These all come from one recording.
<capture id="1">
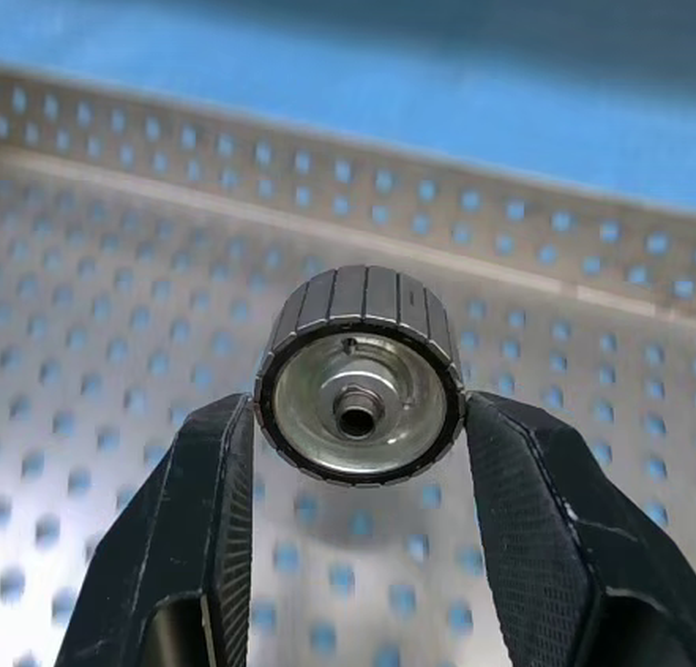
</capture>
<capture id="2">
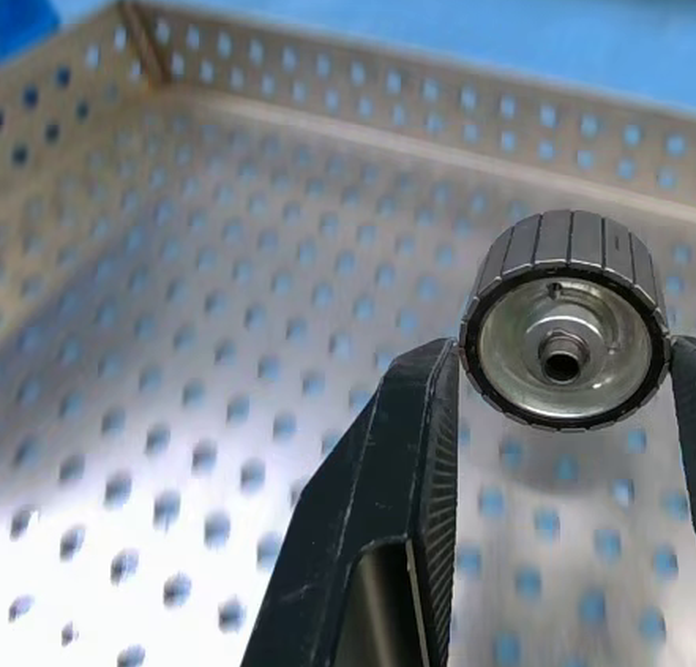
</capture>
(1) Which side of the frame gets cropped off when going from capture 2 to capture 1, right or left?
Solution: Left
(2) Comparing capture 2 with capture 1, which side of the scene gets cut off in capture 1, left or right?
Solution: Left
